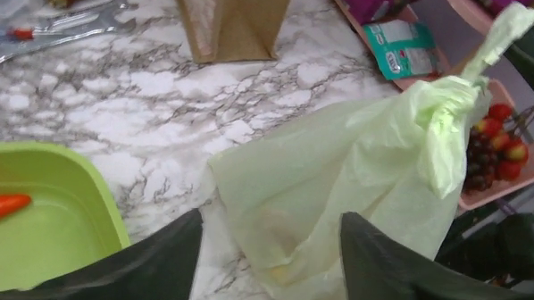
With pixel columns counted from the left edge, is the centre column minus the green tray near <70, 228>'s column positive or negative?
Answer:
Positive.
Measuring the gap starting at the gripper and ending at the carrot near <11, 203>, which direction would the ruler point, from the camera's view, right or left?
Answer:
Left.
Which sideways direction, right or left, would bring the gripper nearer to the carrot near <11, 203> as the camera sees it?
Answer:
Left.
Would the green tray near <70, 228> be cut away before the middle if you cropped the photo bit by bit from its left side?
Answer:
Yes.
